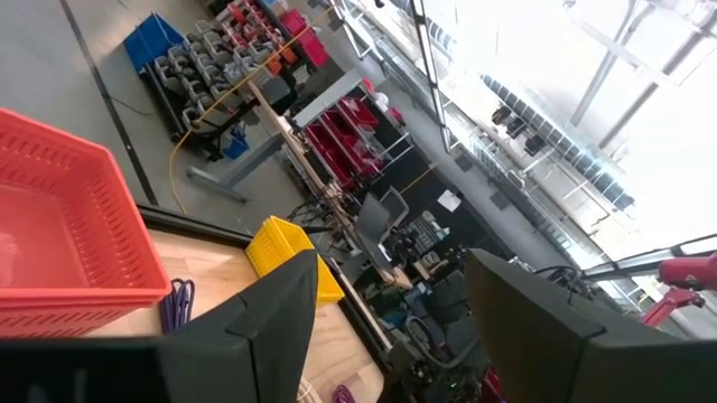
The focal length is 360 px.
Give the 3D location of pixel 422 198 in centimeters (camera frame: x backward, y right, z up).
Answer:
(-545.2, 91.9, 9.3)

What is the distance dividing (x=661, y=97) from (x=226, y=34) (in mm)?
3682

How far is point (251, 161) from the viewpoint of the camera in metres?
3.17

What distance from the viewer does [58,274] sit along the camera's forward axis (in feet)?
0.87

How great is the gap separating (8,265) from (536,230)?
532.6 centimetres

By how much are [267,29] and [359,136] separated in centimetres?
285.3

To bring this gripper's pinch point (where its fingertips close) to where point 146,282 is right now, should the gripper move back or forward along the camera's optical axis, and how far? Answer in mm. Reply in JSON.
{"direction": "forward", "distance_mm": 162}

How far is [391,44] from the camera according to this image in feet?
16.57

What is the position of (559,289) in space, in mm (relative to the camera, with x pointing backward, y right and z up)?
(-77, 43, -18)

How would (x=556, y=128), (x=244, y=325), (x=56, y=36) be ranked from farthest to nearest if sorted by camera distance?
1. (x=556, y=128)
2. (x=56, y=36)
3. (x=244, y=325)

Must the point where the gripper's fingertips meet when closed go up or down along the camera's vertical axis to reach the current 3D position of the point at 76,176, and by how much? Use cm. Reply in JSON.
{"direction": "up", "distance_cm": 4.4}

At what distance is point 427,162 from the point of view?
17.825 feet

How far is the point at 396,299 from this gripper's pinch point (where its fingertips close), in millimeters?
2670

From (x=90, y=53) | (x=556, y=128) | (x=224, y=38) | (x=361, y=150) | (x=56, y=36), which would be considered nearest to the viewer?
(x=56, y=36)

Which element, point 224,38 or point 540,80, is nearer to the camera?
point 224,38

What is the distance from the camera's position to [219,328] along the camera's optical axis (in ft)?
0.20

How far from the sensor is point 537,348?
7.2 centimetres

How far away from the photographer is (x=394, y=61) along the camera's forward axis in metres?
5.07

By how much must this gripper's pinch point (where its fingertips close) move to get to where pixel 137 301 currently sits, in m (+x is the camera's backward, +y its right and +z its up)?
(-0.134, -0.162, -0.046)

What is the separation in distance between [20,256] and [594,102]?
14.274 ft

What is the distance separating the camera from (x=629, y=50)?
2756 millimetres

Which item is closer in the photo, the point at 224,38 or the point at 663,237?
the point at 224,38

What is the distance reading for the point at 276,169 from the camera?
208.21 inches

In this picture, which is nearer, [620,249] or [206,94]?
[206,94]

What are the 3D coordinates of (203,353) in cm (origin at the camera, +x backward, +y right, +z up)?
(-4.4, -1.9, -1.8)

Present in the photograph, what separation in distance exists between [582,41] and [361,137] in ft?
10.61

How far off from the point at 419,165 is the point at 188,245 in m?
5.18
